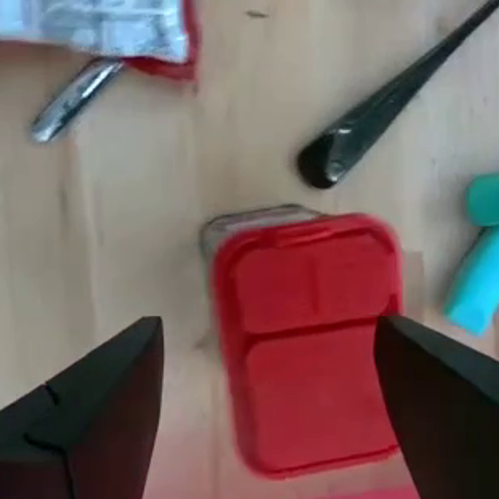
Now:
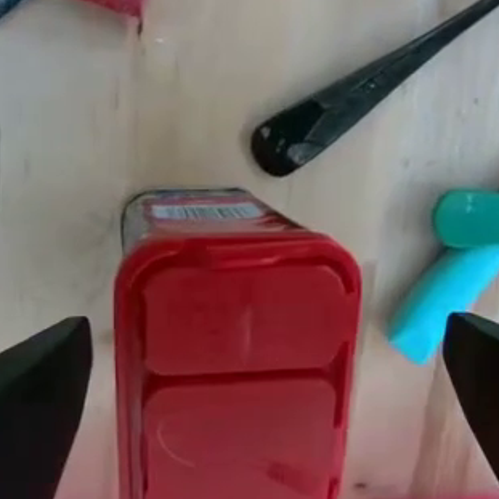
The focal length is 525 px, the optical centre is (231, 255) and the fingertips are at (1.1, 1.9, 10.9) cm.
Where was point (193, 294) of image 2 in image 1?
[271, 268]
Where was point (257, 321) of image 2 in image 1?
[321, 283]
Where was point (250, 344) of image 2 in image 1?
[318, 302]
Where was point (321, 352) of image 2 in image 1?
[375, 302]
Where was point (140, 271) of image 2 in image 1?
[229, 256]
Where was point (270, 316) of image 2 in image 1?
[331, 278]
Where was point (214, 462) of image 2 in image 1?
[304, 402]
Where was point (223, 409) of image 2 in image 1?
[306, 357]
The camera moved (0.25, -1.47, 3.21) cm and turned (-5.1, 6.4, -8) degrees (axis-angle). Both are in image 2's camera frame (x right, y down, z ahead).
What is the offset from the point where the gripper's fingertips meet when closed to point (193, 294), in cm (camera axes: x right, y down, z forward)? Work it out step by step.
Same point in image 1: (271, 268)
Lens distortion: small
Without the rotation = (271, 268) rotated by (5.1, -6.4, 8) degrees = (214, 223)
Shift in y = 223 - 294 = -71 px
Pixels from centre = 223 - 255 = -32 px
Depth = (focal length * move down - pixels from centre * move ahead) / shift = (525 * (-1.47) - (-32) * 3.21) / (-71) = (-771.75 - (-102.72)) / (-71) = -669.03 / (-71) = 9.4 cm
Right of the camera = (x - centre x) * depth / focal length = (193 - 231) * 9.4 / 525 = -0.7 cm
Down from the camera = (y - centre y) * depth / focal length = (294 - 255) * 9.4 / 525 = 0.7 cm
Offset = (right, down, depth) - fingertips = (-0.7, 0.7, 9.4) - (1.1, 1.9, 10.9) = (-1.8, -1.2, -1.5) cm
Would the fingertips close on that exact spot? maybe
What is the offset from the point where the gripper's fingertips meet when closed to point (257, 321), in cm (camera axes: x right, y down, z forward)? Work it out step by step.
Same point in image 1: (321, 283)
Lens distortion: small
Without the rotation = (321, 283) rotated by (5.1, -6.4, 8) degrees = (260, 244)
Shift in y = 244 - 321 = -77 px
Pixels from centre = 244 - 255 = -11 px
Depth = (focal length * move down - pixels from centre * move ahead) / shift = (525 * (-1.47) - (-11) * 3.21) / (-77) = (-771.75 - (-35.31)) / (-77) = -736.44 / (-77) = 9.6 cm
Right of the camera = (x - centre x) * depth / focal length = (257 - 231) * 9.6 / 525 = 0.5 cm
Down from the camera = (y - centre y) * depth / focal length = (321 - 255) * 9.6 / 525 = 1.2 cm
Offset = (right, down, depth) - fingertips = (0.5, 1.2, 9.6) - (1.1, 1.9, 10.9) = (-0.6, -0.7, -1.3) cm
Would the fingertips close on that exact spot? maybe
